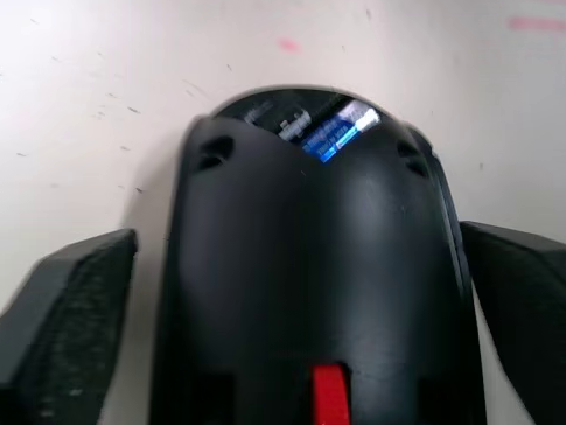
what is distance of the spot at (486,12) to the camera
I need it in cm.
17.6 cm
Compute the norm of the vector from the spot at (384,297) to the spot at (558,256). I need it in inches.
1.1 in
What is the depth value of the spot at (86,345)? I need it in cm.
7.0 cm
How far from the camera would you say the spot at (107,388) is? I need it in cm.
8.1 cm
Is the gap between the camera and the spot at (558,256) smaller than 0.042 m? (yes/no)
no
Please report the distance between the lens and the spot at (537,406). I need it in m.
0.081 m
